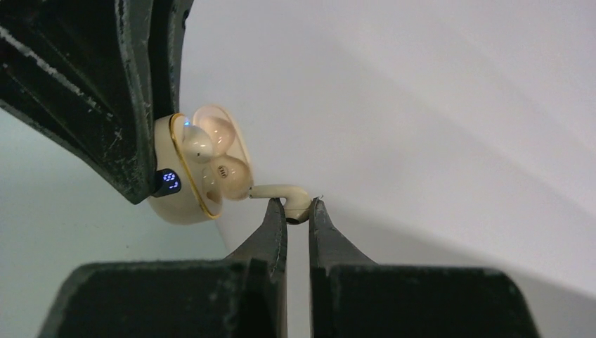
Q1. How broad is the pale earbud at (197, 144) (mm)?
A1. 14

